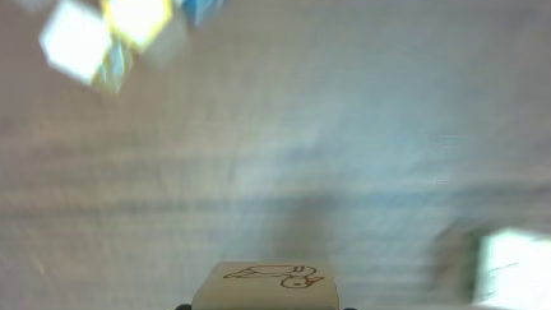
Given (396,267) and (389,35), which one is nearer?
(396,267)

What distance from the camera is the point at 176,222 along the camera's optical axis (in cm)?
24.2

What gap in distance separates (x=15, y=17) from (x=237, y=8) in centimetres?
14.6

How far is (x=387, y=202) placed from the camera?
23.3 cm

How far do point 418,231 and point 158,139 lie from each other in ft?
0.528

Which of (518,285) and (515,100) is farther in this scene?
(515,100)

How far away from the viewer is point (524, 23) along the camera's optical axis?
0.241 m

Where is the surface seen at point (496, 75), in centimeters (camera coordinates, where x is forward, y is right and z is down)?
(23.8, 12.7, -4.5)

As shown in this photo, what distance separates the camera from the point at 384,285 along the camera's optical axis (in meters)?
0.226

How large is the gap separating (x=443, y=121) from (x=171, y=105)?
0.160 meters

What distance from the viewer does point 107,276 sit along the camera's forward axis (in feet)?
0.792

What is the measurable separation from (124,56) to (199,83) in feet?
0.149

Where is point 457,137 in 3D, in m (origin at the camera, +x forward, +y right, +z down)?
(0.235, 0.104, -0.010)

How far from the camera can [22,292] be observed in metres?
0.245

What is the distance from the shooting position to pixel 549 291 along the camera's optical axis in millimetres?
213

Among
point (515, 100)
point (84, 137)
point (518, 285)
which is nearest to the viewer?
point (518, 285)

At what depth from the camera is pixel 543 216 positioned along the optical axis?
0.734 ft

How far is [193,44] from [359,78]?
103mm

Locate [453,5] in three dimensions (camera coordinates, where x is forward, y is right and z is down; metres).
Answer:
(0.247, 0.105, -0.088)

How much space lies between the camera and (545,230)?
222 mm

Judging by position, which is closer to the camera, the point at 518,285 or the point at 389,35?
the point at 518,285

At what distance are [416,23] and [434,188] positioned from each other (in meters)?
0.098

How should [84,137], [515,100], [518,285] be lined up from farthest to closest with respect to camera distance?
[84,137]
[515,100]
[518,285]
